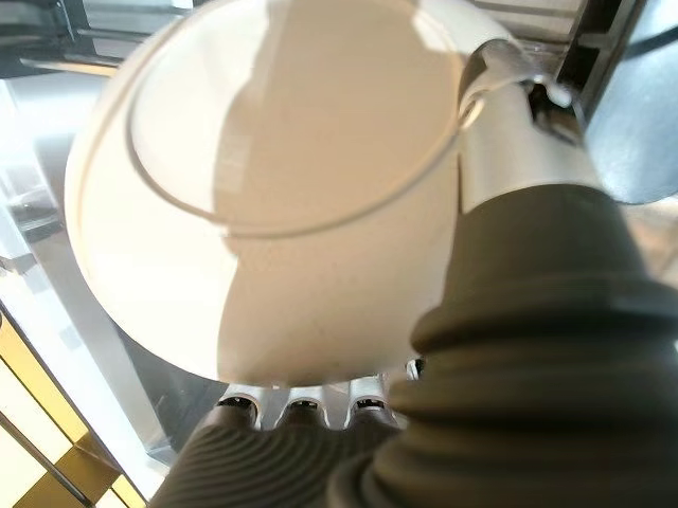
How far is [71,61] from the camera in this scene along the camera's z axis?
0.227 meters

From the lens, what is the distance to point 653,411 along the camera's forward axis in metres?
0.041

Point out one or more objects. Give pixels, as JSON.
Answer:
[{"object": "round white plate", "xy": [265, 192]}]

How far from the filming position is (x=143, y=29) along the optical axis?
0.754 ft

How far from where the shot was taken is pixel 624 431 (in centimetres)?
4.1

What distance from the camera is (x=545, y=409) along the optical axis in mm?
43

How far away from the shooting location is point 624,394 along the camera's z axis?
42 millimetres
